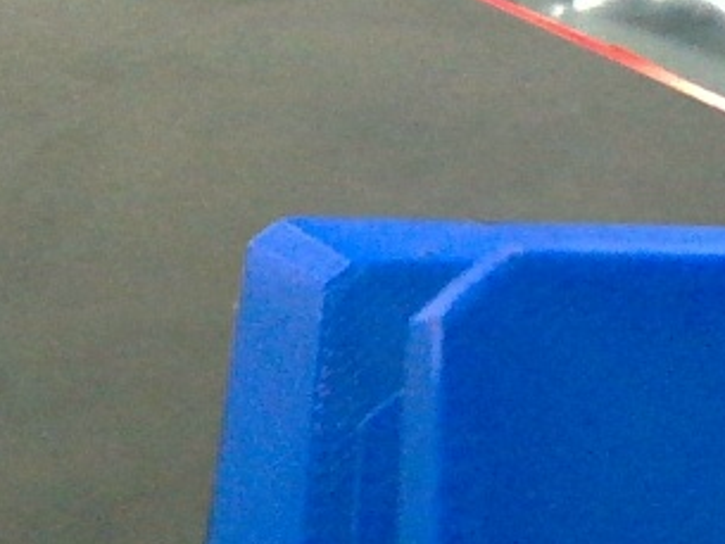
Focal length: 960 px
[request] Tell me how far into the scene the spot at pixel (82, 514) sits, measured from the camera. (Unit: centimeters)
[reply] 39.6 cm
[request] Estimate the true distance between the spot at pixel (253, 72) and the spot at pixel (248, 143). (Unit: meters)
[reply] 0.163 m
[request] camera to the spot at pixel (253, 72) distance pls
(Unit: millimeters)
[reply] 878 mm
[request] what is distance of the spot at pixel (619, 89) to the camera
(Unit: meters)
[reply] 0.841 m
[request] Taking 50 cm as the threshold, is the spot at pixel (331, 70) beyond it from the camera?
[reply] Yes
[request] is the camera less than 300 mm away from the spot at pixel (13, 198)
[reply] No
